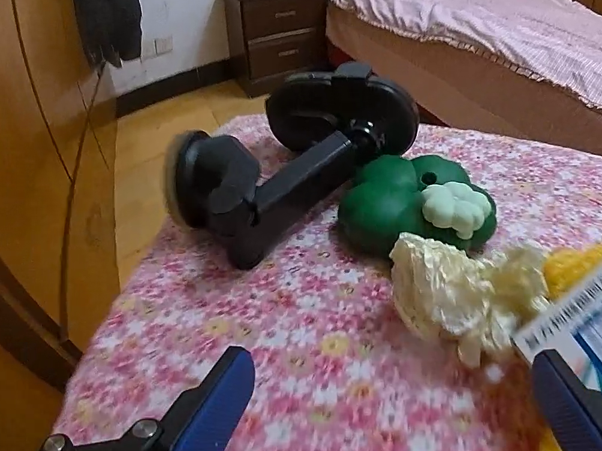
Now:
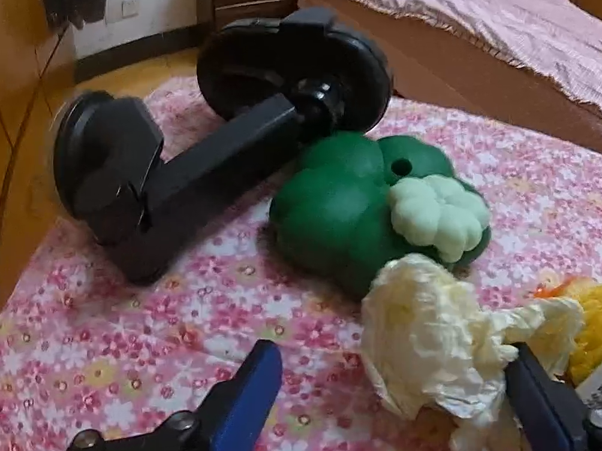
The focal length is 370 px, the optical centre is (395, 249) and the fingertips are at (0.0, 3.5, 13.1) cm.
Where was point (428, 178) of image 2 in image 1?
[447, 184]
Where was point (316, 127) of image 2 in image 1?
[365, 153]
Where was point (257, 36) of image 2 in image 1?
[315, 87]
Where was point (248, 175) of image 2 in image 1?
[321, 189]
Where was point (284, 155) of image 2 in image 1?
[345, 175]
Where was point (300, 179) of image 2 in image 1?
[357, 191]
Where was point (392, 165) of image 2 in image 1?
[422, 177]
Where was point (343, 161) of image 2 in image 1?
[387, 176]
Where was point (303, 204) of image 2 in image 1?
[362, 207]
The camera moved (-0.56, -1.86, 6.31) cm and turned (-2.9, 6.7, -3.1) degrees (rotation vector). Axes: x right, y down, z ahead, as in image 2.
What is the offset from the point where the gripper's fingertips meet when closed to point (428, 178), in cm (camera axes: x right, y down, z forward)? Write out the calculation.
Match in image 1: (447, 184)
Lens distortion: small
With the camera's turn undone = (447, 184) rotated by (2.9, -6.7, 3.1) degrees = (408, 167)
Parallax in x = 408 - 428 = -20 px
Pixels from centre = 408 - 395 = 13 px
Depth = (focal length * move right - pixels from centre * move ahead) / parallax = (370 * (-0.56) - 13 * 6.31) / (-20) = (-207.2 - 82.03) / (-20) = -289.23 / (-20) = 14.5 cm
Right of the camera = (x - centre x) * depth / focal length = (428 - 395) * 14.5 / 370 = 1.3 cm
Down from the camera = (y - centre y) * depth / focal length = (178 - 249) * 14.5 / 370 = -2.8 cm
Offset = (right, down, depth) - fingertips = (1.3, -2.8, 14.5) - (0.0, 3.5, 13.1) = (1.3, -6.3, 1.4) cm
If I closed now, would that point be between the fingertips? no
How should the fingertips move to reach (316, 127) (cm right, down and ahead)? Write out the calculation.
Match in image 1: (365, 153)
Lens distortion: too large to triangulate
Depth ~ 15.9 cm
Right of the camera ~ -3.6 cm
Down from the camera ~ -5.6 cm
Offset = (right, down, depth) - fingertips = (-3.6, -5.6, 15.9) - (0.0, 3.5, 13.1) = (-3.6, -9.1, 2.8) cm
If I closed now, would that point be between the fingertips? no
